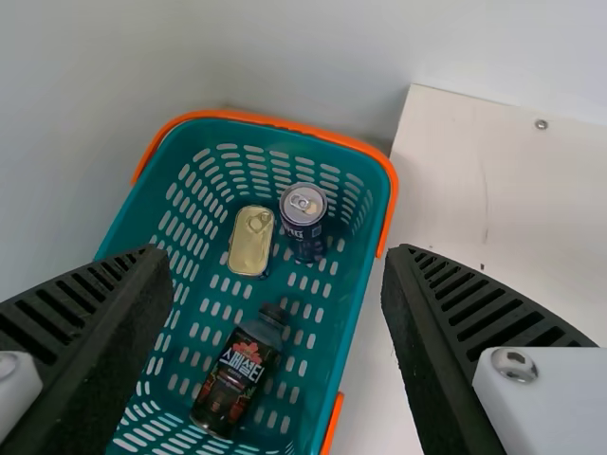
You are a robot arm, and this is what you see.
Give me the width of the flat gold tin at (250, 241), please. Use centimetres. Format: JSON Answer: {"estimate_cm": 6}
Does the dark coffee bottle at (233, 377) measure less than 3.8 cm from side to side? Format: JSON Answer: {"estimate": false}
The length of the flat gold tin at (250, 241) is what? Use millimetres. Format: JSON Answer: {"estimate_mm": 103}
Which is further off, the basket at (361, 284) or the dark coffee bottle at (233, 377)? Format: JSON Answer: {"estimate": "dark coffee bottle"}
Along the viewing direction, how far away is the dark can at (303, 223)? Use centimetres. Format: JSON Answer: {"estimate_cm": 41}
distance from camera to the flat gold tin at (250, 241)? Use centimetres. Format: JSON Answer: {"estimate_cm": 52}
